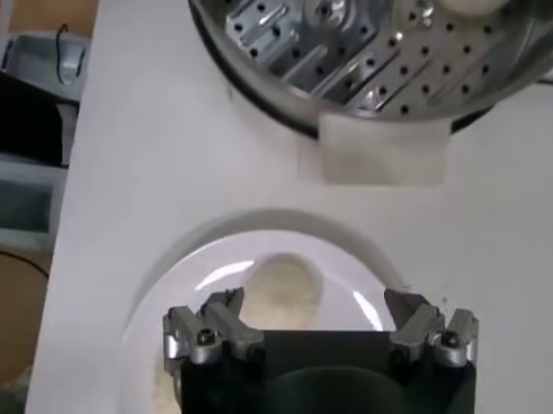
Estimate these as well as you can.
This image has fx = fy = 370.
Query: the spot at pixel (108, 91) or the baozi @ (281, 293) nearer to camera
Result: the baozi @ (281, 293)
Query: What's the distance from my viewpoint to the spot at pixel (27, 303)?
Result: 120.3 cm
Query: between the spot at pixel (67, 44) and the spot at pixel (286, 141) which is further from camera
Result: the spot at pixel (67, 44)
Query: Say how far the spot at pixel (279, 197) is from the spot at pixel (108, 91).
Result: 23.8 cm
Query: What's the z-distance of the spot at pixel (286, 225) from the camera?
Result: 42.9 cm
